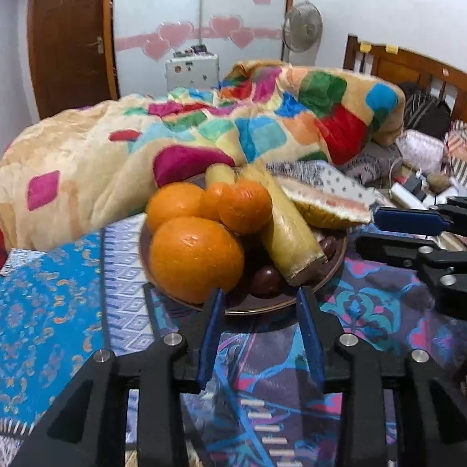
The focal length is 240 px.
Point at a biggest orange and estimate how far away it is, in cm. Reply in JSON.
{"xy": [196, 256], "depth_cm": 14.1}
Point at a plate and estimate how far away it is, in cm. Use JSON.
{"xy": [240, 302], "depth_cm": 16.9}
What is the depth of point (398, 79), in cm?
103.5
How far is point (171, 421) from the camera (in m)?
0.044
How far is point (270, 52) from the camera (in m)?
1.729
